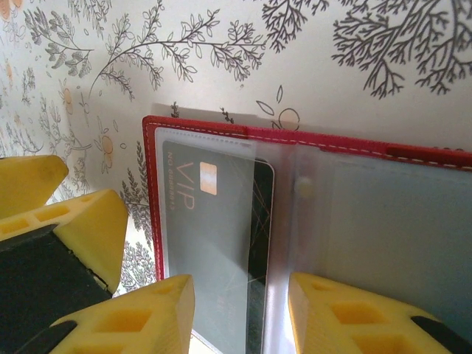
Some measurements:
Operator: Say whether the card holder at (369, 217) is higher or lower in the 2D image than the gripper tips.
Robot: higher
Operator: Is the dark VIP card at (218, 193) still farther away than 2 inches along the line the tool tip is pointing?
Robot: nope
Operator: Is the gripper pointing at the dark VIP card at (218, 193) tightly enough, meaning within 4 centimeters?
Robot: yep
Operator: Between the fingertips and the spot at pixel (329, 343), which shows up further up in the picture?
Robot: the fingertips
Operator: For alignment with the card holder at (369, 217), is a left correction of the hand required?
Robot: nope
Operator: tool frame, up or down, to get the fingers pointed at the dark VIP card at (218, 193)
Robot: up
